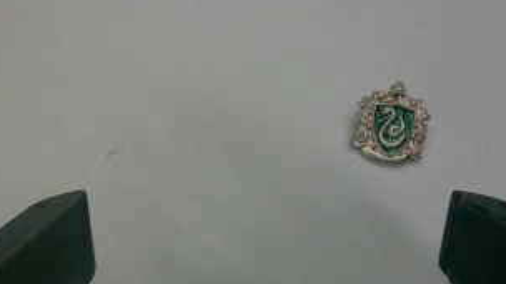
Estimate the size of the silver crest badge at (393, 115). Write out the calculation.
Actual span ≈ 3.9 cm
Edge pixels: (385, 163), (400, 81)
Span in pixels = √((400 − 385)² + (163 − 81)²) = 83 px
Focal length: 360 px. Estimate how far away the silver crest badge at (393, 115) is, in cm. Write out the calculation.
Depth = focal length × actual span ÷ span in pixels = 360 × 3.9 ÷ 83 = 16.9 cm
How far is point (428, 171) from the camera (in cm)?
16.8
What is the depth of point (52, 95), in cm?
17.9
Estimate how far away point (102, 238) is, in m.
0.149
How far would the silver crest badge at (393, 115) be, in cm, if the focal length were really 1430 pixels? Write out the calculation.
Depth = focal length × actual span ÷ span in pixels = 1430 × 3.9 ÷ 83 = 67.2 cm
